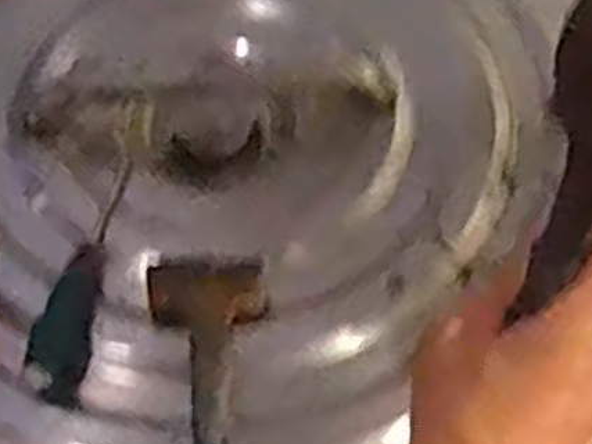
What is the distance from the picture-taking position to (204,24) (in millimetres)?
890

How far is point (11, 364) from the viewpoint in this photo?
70.7 cm

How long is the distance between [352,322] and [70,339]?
0.191m

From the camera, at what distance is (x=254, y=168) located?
32.57 inches

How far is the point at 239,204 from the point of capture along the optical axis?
0.817 m

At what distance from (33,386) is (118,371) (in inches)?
2.27

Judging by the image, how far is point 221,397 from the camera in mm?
671

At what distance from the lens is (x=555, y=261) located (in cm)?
45.0

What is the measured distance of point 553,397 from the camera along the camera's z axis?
17.73 inches

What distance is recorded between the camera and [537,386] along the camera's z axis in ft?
1.486

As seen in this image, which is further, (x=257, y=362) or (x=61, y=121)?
(x=61, y=121)

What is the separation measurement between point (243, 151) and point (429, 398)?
1.287 ft

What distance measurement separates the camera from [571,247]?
17.52 inches

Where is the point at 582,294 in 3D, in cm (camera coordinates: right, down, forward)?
(11.9, 3.0, 45.2)

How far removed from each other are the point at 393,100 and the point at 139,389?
29.5 centimetres

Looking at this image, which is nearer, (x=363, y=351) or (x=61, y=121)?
(x=363, y=351)

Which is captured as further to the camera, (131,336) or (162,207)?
(162,207)

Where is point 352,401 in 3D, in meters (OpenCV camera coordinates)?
(0.038, 0.120, 0.712)

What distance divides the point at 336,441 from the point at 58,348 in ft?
0.639

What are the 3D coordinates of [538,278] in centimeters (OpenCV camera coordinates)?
(10.1, 2.4, 45.3)

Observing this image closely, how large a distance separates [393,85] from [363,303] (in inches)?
7.64
